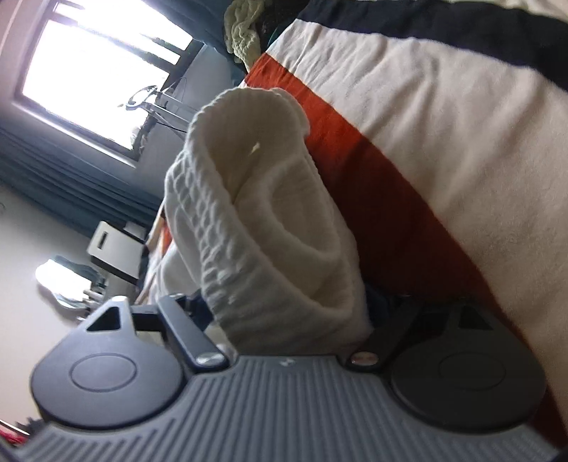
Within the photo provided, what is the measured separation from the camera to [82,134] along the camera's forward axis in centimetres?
153.1

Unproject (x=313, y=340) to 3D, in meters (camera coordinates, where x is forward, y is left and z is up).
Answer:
(0.086, -0.009, -0.042)

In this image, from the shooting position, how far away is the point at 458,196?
119 mm

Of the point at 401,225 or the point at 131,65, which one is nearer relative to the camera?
the point at 401,225

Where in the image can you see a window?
[96, 75]

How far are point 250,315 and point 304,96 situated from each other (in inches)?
12.46

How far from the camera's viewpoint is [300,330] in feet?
0.278

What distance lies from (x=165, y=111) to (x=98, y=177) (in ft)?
2.639

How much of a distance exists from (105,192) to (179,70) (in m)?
1.061

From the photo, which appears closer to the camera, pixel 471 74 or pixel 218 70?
pixel 471 74

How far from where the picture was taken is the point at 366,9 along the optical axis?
321 millimetres

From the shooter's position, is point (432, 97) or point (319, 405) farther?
point (432, 97)

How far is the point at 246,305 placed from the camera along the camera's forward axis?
3.35 inches

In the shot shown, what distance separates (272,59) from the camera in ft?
1.714

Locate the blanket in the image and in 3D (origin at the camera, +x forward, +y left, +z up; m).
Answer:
(444, 142), at (0.137, -0.094, 0.048)

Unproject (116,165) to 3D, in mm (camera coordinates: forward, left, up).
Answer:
(1676, 1318, 417)

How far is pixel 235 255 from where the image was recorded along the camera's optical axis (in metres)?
0.087

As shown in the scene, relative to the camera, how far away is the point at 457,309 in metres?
0.074

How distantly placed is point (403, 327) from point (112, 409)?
0.080 metres
